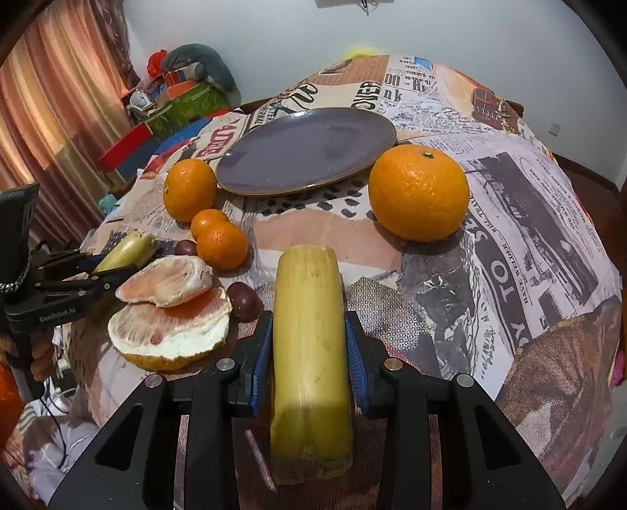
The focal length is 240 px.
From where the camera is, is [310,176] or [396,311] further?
[310,176]

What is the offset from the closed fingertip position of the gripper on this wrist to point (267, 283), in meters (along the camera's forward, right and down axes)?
(0.021, -0.026, -0.022)

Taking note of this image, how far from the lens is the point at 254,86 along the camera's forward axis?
1325 mm

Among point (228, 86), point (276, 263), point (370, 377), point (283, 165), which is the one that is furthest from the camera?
point (228, 86)

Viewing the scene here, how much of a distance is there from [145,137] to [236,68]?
2.814 ft

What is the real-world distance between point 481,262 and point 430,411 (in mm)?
101

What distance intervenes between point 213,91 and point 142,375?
5.916 ft

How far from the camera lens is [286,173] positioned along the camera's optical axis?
0.223m

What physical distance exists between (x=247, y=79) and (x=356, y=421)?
5.981ft

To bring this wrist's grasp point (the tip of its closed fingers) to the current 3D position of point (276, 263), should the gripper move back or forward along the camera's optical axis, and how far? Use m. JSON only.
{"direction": "forward", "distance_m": 0.030}

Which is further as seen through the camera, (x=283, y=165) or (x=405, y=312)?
(x=283, y=165)

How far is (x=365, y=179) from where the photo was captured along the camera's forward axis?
0.621 ft

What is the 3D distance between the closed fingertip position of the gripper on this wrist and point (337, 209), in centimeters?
8.8

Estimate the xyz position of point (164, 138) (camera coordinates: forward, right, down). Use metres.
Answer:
(1.345, -1.003, -0.860)

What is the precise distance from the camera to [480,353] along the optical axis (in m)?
0.094

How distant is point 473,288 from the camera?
0.113 m

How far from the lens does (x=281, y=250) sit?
165 millimetres

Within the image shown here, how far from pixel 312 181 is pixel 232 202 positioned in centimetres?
8.8

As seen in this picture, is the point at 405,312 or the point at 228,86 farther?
the point at 228,86

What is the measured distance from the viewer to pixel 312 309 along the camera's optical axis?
10.2cm

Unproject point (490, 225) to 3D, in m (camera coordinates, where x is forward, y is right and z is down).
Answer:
(0.136, 0.131, -0.024)

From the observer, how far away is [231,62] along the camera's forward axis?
1.183 m

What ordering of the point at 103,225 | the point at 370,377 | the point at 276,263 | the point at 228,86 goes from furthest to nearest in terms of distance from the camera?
the point at 228,86 > the point at 103,225 > the point at 276,263 > the point at 370,377

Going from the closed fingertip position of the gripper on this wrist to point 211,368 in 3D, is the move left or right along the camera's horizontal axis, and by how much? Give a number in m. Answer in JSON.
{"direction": "left", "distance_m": 0.034}

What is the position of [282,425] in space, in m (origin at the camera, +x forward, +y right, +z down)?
(0.075, -0.009, 0.062)

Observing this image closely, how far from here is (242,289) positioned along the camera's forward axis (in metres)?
0.141

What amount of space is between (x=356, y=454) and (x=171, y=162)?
0.411 meters
